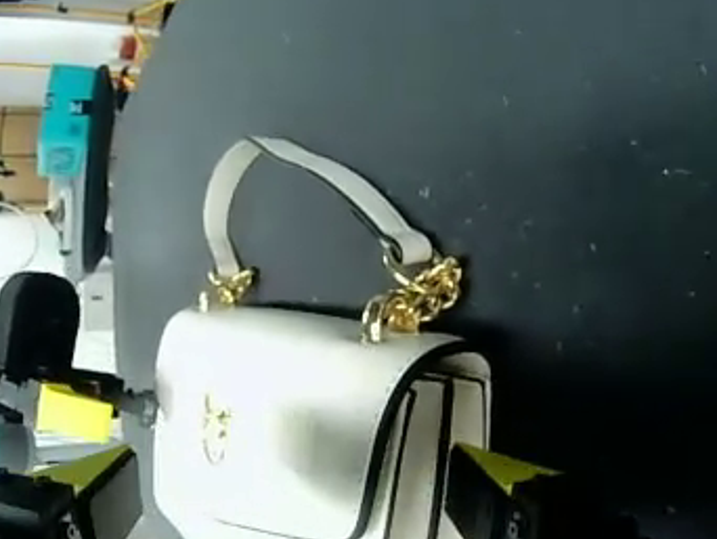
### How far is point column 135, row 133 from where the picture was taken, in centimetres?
56.0cm.

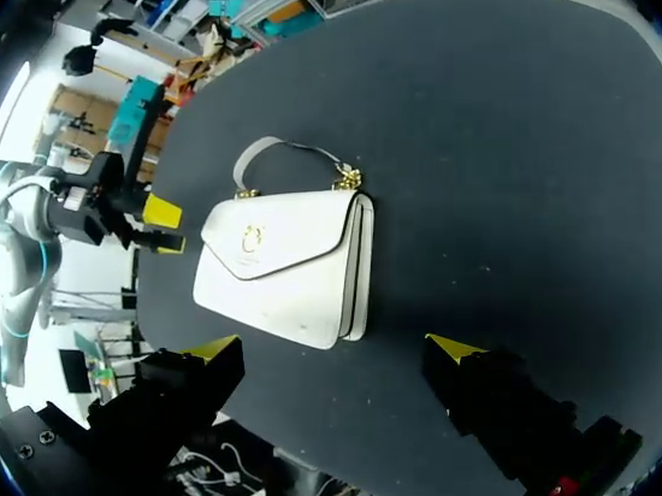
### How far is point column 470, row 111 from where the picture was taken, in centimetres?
19.5cm.

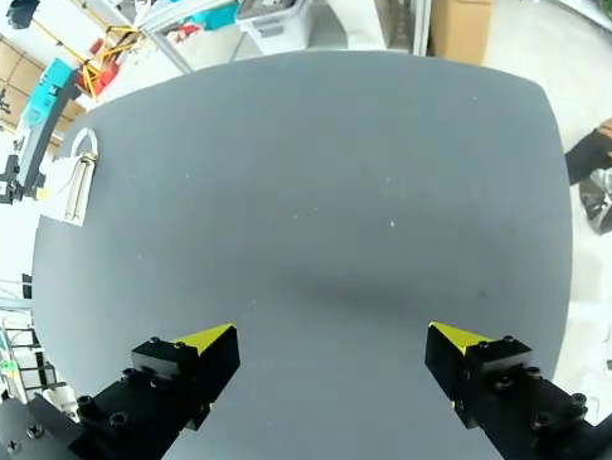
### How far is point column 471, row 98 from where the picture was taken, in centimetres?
24.1cm.

